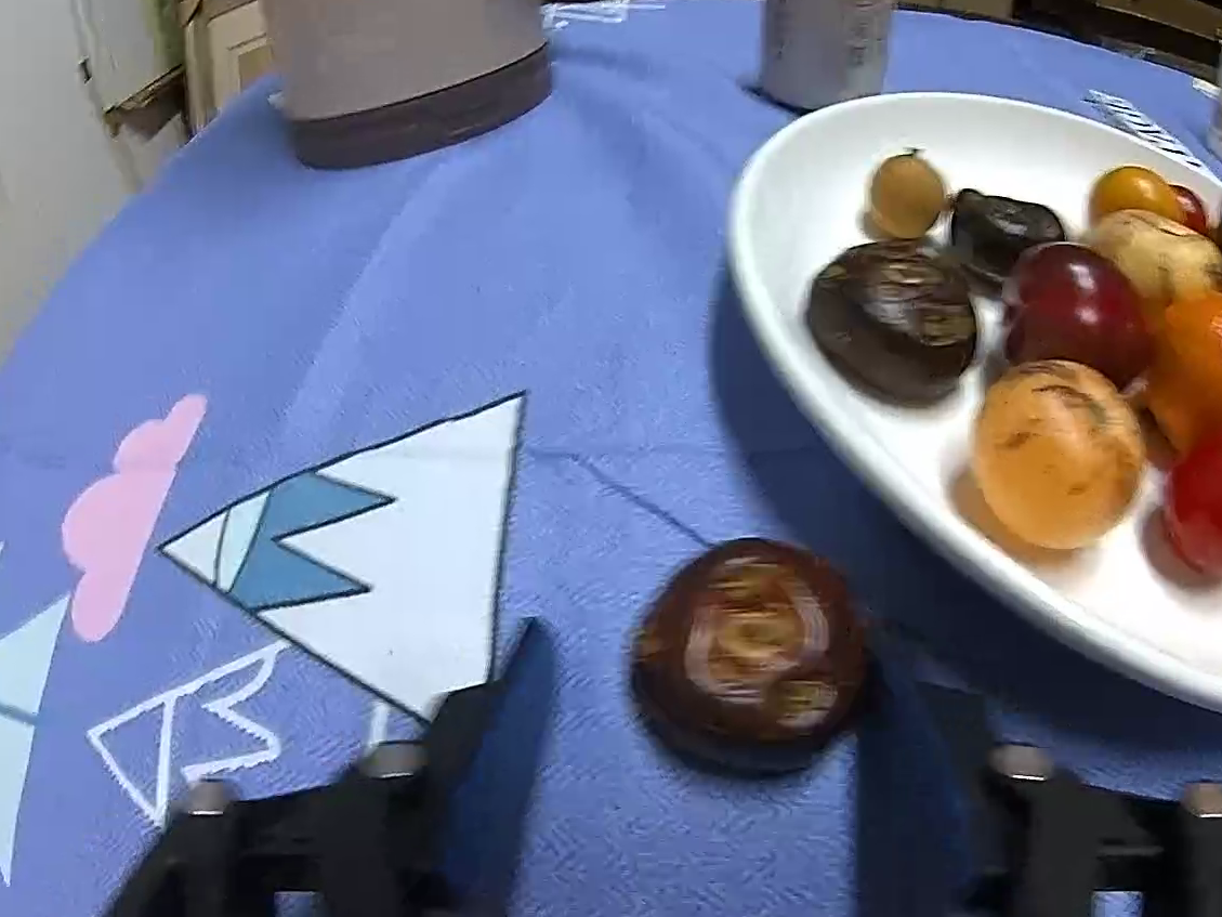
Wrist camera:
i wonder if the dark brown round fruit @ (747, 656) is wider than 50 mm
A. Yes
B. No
B.
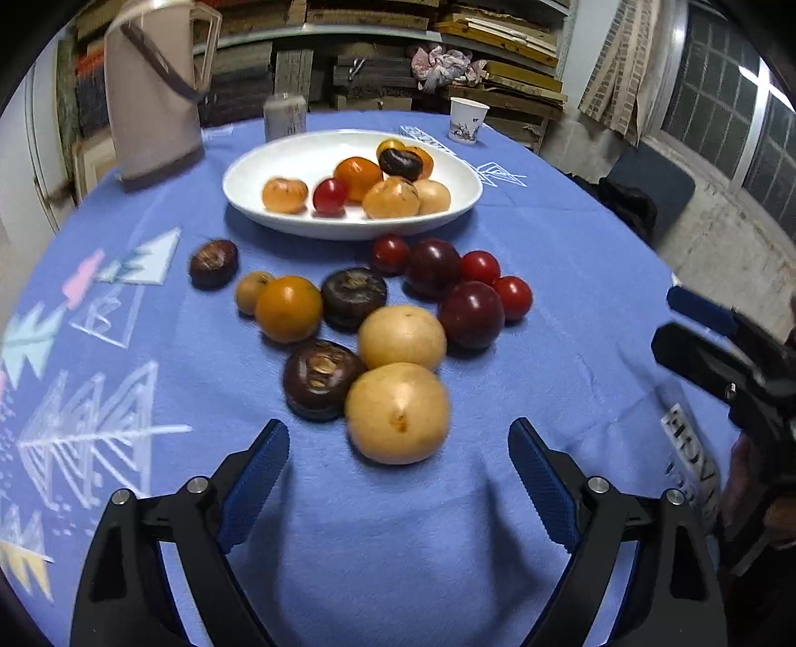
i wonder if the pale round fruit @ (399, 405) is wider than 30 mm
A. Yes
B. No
A.
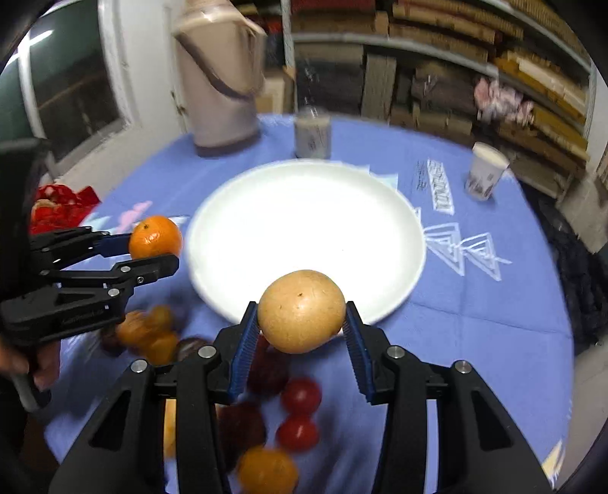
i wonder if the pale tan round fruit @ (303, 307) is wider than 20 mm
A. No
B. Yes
B.
